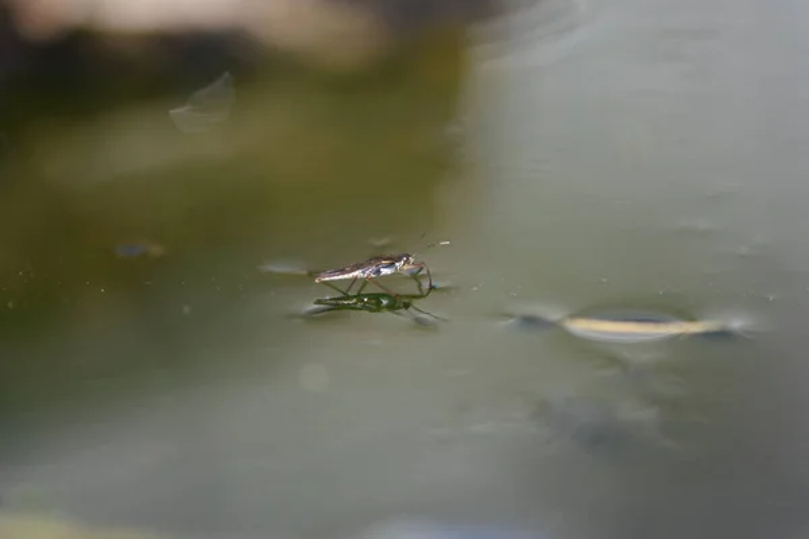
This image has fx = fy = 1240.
Does the gap between the lens and the slender insect body near (x=376, y=272) exceed 7.7 cm? (yes/no)
Yes
Does the gap between the lens and the floating debris near (x=624, y=325) exceed 4.5 cm? (yes/no)
Yes
Does the gap between the lens and point (x=12, y=427) exceed 20 cm? (yes/no)
No
Does the gap between the lens and point (x=30, y=341) exceed 5.9 cm? (yes/no)
Yes
Does the gap between the lens and point (x=727, y=210) exceed 30 cm? (yes/no)
No
